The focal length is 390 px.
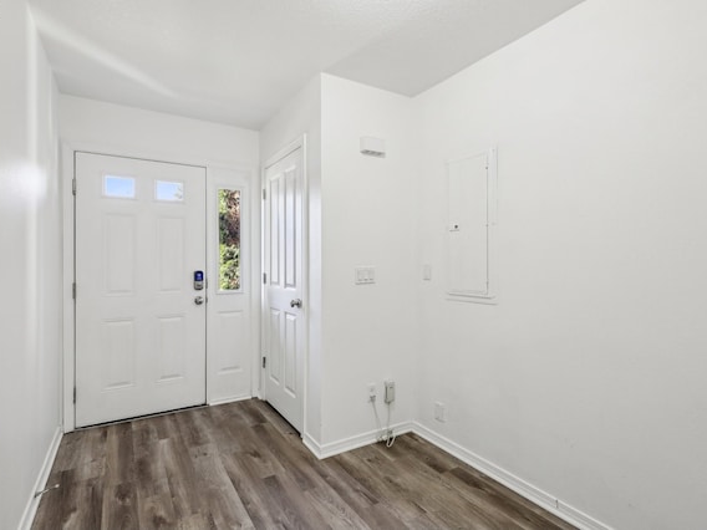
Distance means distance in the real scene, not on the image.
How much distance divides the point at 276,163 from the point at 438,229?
1483 millimetres

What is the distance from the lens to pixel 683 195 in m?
1.58

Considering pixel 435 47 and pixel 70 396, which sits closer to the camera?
pixel 435 47

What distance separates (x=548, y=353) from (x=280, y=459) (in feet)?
5.72

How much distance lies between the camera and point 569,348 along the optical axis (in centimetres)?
195

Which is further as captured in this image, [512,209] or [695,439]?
[512,209]

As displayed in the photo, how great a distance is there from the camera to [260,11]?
6.30ft

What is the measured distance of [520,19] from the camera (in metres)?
2.01

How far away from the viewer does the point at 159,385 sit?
3.15 metres

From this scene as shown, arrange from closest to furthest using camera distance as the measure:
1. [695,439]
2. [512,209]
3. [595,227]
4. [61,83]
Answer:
[695,439], [595,227], [512,209], [61,83]

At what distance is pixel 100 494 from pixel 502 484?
7.36 feet

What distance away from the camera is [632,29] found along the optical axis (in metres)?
1.72

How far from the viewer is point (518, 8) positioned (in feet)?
6.31

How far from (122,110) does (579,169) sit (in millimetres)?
3221

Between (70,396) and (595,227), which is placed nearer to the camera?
(595,227)

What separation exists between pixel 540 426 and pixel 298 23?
248cm

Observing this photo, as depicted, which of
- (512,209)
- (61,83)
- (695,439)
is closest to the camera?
(695,439)

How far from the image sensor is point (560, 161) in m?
1.99

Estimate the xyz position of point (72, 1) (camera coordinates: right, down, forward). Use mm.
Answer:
(-1357, -1271, 1811)

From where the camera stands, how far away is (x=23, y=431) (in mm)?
1718

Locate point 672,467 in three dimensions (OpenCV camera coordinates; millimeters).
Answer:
(1291, 820, 1609)

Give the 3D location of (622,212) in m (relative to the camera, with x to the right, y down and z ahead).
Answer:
(1.20, -0.23, 1.76)

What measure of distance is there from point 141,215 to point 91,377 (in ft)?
4.30
